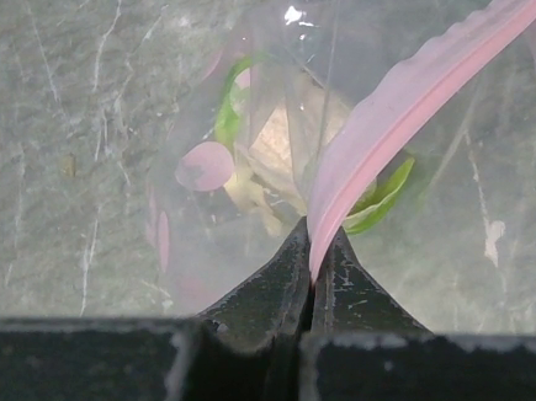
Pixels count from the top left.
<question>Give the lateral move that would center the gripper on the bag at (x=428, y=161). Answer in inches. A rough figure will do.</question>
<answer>Right 3 inches</answer>
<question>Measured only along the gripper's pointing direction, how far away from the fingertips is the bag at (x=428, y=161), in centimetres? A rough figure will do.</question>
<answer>17 centimetres</answer>
